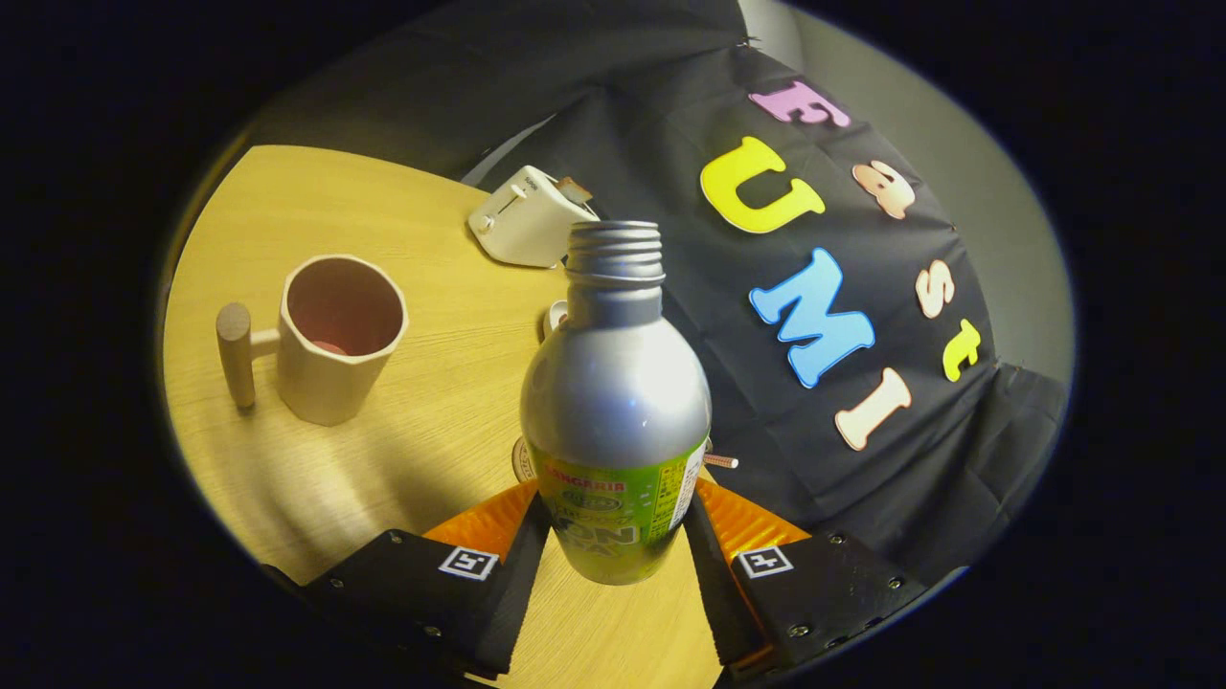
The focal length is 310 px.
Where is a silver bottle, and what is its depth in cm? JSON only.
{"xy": [614, 402], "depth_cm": 8.0}
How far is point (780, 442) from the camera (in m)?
0.753
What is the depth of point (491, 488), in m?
0.246
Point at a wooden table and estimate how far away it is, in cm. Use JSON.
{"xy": [382, 221], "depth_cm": 35.4}
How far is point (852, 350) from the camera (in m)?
0.676
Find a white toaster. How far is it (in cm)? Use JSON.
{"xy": [528, 215], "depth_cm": 45.8}
